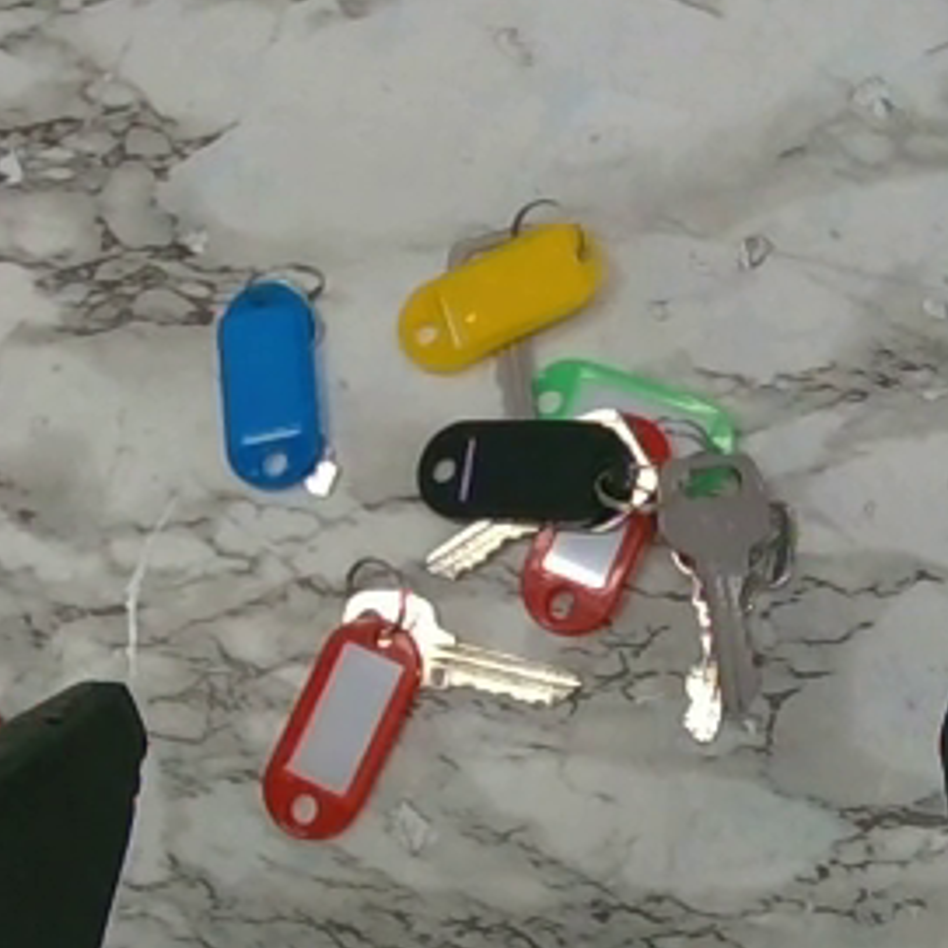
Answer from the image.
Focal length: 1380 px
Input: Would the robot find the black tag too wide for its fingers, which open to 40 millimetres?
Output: No
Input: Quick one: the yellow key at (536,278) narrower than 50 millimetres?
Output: Yes
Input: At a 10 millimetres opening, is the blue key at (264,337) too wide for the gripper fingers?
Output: Yes
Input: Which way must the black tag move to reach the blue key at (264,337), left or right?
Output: left
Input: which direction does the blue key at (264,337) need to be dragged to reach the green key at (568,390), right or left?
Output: right
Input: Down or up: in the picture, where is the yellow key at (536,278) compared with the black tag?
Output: up
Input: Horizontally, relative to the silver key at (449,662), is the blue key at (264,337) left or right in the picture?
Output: left
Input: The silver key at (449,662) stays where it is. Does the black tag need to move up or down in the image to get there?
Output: down
